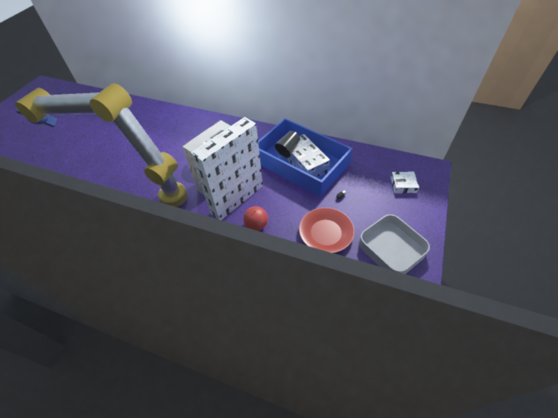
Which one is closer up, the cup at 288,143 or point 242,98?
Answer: The cup at 288,143
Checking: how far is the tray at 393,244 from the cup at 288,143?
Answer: 48.5 centimetres
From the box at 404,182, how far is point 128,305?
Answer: 94.9 centimetres
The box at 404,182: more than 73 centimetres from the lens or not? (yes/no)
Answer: Yes
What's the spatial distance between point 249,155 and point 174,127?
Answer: 54.2 centimetres
